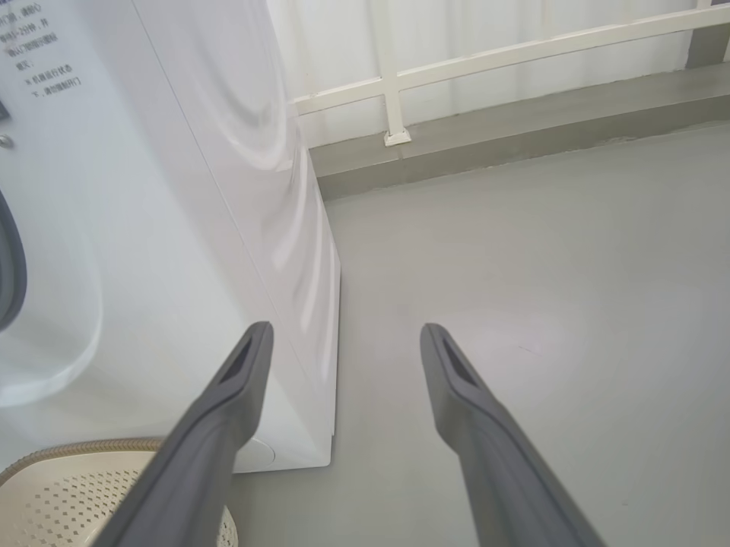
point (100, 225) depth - 23.0 centimetres
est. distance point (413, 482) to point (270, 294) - 28.9 centimetres
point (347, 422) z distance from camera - 51.7 centimetres
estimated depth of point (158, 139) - 21.2 centimetres
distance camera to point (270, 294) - 34.1 centimetres
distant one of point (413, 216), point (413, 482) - point (413, 216)
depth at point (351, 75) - 109.1 centimetres
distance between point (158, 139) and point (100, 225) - 7.1 centimetres
